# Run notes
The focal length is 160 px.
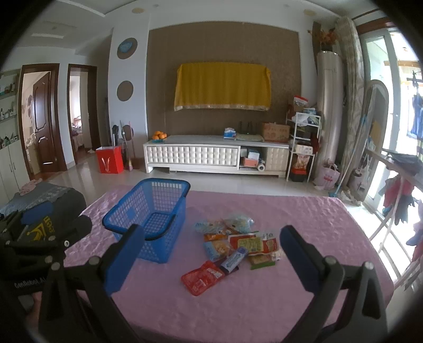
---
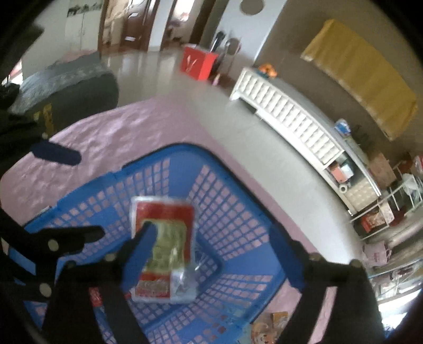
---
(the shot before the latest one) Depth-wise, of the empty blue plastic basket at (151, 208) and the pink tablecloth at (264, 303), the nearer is the pink tablecloth.
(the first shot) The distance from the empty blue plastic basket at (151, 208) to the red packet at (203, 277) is 32 cm.
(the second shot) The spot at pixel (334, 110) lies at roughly 109 cm from the camera.
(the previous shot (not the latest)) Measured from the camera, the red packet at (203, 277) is 32 cm away.
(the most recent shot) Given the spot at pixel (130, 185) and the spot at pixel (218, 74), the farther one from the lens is the spot at pixel (218, 74).
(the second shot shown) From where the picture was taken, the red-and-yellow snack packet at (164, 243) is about 18 cm away.
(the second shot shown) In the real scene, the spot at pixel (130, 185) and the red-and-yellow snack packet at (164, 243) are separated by 8 cm, point to point.
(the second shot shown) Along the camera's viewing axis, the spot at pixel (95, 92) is 43 cm out.
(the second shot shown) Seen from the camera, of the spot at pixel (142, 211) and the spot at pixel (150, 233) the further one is the spot at pixel (142, 211).
